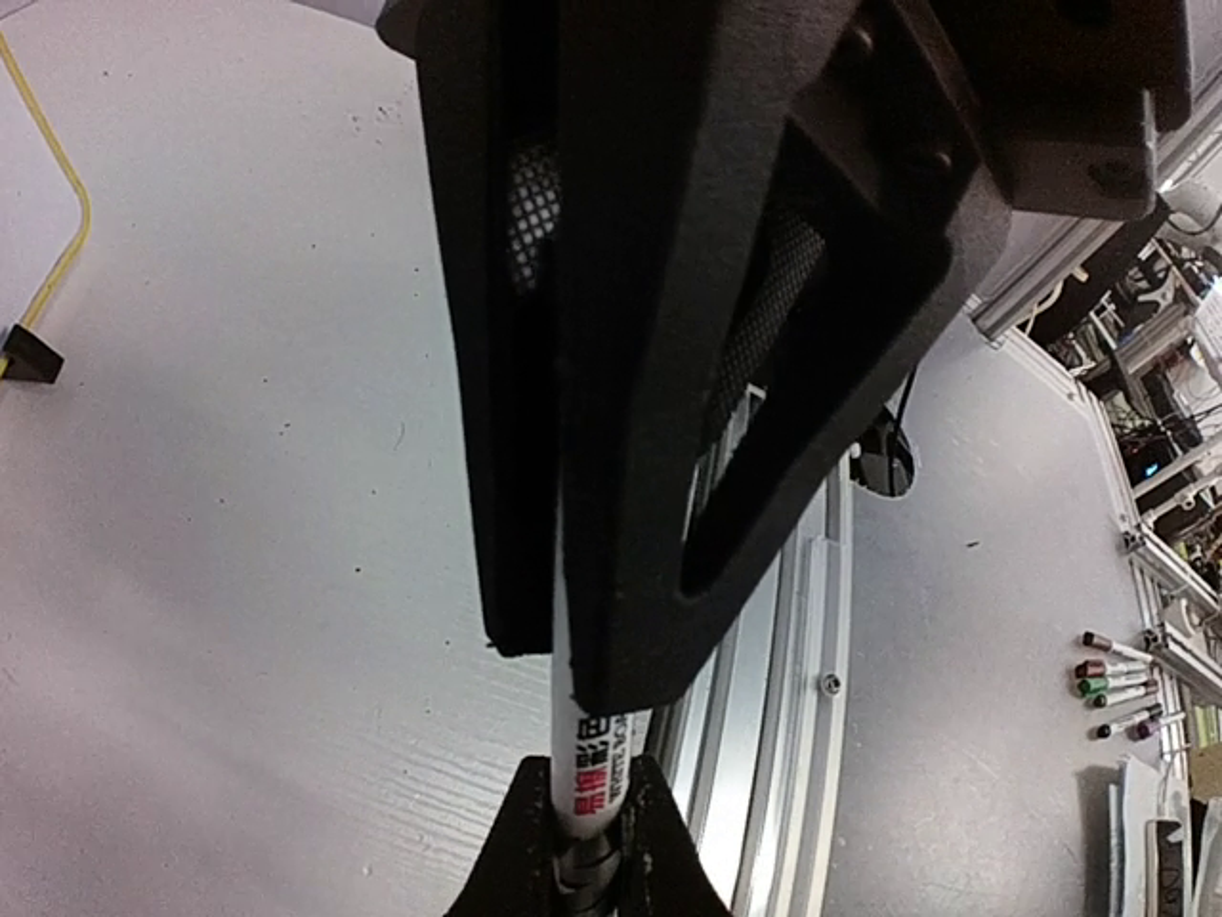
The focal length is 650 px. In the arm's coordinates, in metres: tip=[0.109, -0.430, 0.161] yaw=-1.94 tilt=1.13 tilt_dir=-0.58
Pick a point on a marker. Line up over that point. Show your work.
Marker: pixel (589, 755)
Where the gripper would land: (428, 817)
Offset right in the image ~ -0.013 m (measured parallel to the ground, though from here the point appears right of the landing spot)
Offset up in the image ~ -0.002 m
Image right, in the arm's axes = (cos(yaw), sin(yaw)) = (cos(-1.94), sin(-1.94)) = (-0.361, -0.933)
Image up, in the arm's axes = (-sin(yaw), cos(yaw)) = (0.933, -0.361)
Move = offset right * image right + offset up * image up = -0.013 * (-0.361, -0.933) + (-0.002) * (0.933, -0.361) = (0.003, 0.013) m
Target = tip + move = (0.109, -0.430) + (0.003, 0.013) = (0.112, -0.417) m
Distance to move = sqrt(0.003**2 + 0.013**2) = 0.013 m
Lined up to begin with (within 0.02 m)? 0.013 < 0.02, so yes
